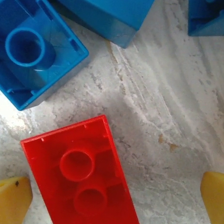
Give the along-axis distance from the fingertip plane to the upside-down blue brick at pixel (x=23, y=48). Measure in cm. approximately 0.6 cm
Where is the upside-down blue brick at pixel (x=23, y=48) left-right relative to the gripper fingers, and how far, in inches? left by 1.4 in
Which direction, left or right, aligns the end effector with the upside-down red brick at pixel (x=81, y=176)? left
